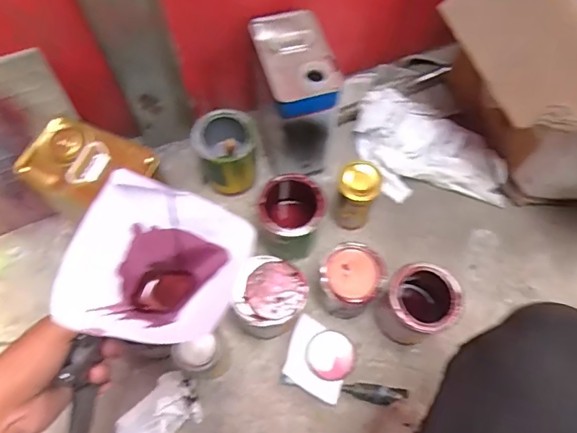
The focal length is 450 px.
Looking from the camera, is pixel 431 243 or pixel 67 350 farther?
pixel 431 243

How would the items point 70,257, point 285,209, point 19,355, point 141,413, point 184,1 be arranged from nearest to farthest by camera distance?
1. point 70,257
2. point 19,355
3. point 184,1
4. point 141,413
5. point 285,209

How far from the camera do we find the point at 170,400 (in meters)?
0.657

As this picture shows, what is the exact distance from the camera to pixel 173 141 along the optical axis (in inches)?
34.40

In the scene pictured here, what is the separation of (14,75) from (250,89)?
14.87 inches

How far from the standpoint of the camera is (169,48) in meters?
0.673

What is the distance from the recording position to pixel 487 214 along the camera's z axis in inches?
32.42

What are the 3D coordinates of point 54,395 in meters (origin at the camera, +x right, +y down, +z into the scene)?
(-0.193, 0.148, 0.367)

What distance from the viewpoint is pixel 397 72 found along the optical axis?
91.6 centimetres

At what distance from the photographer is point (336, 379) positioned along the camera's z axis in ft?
2.294

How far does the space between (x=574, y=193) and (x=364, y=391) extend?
19.24 inches

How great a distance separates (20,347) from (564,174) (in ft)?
2.560

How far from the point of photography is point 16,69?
2.020 ft

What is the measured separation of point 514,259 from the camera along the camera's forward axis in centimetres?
79.7

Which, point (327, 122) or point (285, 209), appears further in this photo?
point (285, 209)

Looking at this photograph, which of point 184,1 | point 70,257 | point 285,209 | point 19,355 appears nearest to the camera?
point 70,257

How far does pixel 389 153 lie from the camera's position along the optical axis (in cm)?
84.6

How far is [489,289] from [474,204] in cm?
15.9

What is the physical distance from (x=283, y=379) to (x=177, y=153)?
0.454m

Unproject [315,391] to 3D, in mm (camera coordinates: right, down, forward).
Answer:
(42, 274, 698)

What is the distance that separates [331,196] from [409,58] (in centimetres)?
36.5

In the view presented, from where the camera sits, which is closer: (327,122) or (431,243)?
(327,122)

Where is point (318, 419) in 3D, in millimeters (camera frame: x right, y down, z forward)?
(47, 318, 699)
